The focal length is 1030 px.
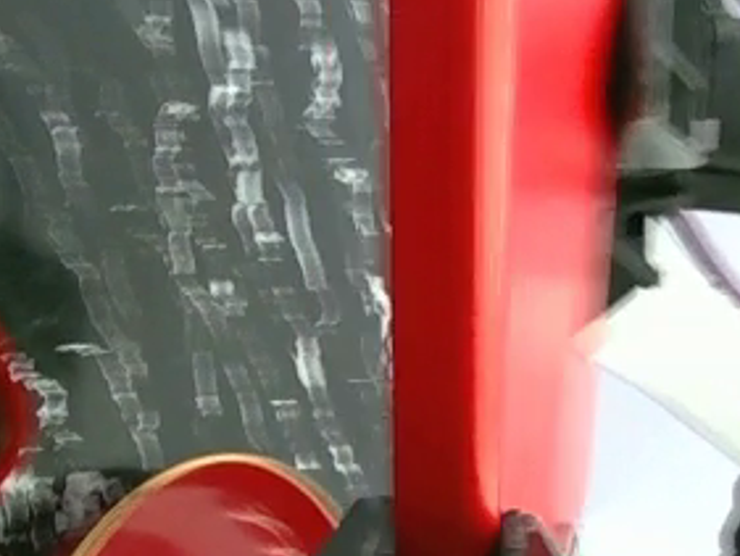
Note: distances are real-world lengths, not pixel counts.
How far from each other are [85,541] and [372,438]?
0.296 m

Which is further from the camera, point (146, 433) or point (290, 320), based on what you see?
point (290, 320)

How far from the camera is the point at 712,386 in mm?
452

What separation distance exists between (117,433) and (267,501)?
8.9cm

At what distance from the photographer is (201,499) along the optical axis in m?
0.425

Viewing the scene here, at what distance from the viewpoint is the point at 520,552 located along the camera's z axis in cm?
11.4

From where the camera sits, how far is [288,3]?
60.2 cm

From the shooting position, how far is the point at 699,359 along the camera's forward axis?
445 millimetres

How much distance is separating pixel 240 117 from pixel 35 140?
0.158 metres

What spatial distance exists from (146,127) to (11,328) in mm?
128

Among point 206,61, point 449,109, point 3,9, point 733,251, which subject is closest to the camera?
point 449,109

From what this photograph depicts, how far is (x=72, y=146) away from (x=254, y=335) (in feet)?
0.453

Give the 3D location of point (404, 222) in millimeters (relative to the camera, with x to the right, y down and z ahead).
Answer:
(4, -6, 108)

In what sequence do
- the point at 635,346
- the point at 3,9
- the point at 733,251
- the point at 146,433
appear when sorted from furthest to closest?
the point at 733,251
the point at 635,346
the point at 146,433
the point at 3,9

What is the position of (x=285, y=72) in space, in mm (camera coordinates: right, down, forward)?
(-45, -111, 586)

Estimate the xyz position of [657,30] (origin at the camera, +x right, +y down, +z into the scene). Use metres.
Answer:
(0.070, -0.060, 0.250)

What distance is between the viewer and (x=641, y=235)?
0.425 meters

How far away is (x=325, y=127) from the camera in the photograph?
0.622 meters

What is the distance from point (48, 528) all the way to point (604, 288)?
0.229m

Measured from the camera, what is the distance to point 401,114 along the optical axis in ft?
0.345

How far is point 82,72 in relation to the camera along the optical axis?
41.8 centimetres

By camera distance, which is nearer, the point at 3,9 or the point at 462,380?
the point at 462,380

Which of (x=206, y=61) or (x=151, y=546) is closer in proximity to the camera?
(x=151, y=546)
